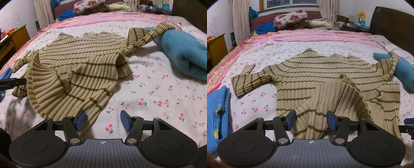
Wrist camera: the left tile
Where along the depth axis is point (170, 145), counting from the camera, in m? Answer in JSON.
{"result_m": 0.043}

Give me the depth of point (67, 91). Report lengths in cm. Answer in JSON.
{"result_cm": 19.5}

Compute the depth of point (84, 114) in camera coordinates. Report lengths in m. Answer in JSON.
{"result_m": 0.118}

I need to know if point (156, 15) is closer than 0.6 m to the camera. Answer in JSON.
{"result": false}

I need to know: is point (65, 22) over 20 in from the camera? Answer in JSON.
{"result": true}

